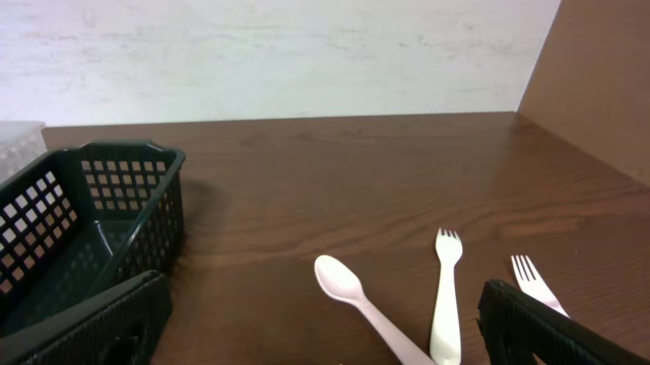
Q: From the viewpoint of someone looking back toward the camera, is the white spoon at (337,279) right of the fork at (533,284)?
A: yes
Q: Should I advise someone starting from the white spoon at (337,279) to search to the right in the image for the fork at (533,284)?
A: yes
